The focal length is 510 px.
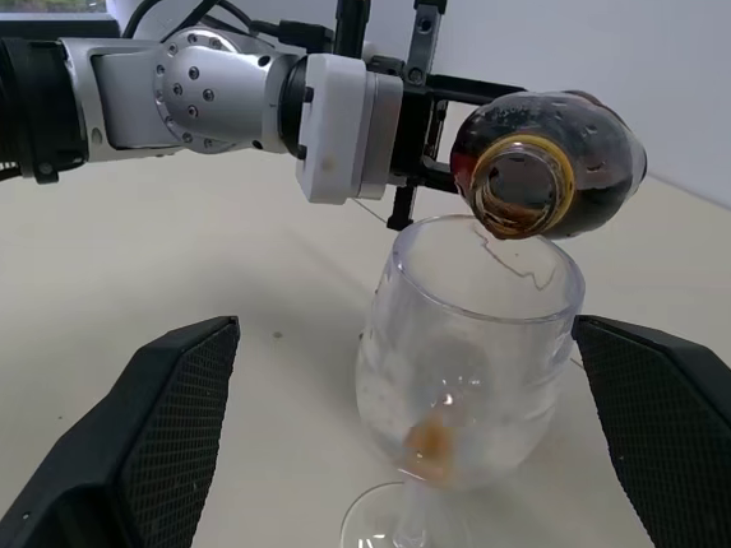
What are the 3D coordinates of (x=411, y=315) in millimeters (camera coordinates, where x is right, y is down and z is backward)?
(14, 13, -158)

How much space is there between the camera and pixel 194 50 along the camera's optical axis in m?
0.242

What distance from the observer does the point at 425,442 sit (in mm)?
172

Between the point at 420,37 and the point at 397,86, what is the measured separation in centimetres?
3.1

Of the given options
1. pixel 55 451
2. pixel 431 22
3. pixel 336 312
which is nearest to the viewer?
pixel 55 451

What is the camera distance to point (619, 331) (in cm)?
9.0

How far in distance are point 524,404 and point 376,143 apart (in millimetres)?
109

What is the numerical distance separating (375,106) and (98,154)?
0.537ft

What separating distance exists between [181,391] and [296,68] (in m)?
0.198

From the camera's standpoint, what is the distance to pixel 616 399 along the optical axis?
0.290ft

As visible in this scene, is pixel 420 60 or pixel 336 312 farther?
pixel 336 312

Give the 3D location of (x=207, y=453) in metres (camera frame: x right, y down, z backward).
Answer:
(-0.027, 0.030, -0.083)

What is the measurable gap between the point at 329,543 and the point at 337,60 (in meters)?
0.226

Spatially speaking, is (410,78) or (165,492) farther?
(410,78)

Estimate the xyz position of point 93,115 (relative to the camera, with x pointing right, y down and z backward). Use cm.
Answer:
(-13.7, -8.0, -24.8)

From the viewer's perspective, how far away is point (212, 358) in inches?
3.41

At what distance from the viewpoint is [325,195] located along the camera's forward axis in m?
0.198

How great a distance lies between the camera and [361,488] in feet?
0.904

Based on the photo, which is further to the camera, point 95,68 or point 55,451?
point 95,68

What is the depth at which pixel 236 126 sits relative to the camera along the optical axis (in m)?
0.249

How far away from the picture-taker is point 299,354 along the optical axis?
1.158 feet

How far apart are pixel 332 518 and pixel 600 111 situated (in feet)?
0.745

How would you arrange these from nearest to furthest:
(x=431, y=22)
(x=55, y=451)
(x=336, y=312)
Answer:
1. (x=55, y=451)
2. (x=431, y=22)
3. (x=336, y=312)
